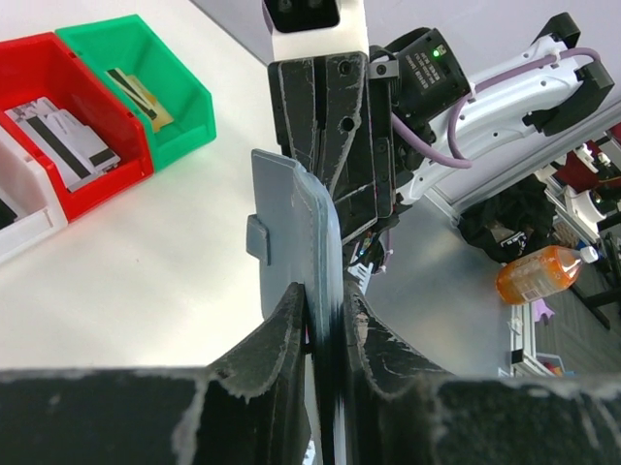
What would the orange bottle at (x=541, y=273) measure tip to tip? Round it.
21 cm
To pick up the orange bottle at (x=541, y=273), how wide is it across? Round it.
9 cm
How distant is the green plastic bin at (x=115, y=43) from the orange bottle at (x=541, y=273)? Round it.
85 cm
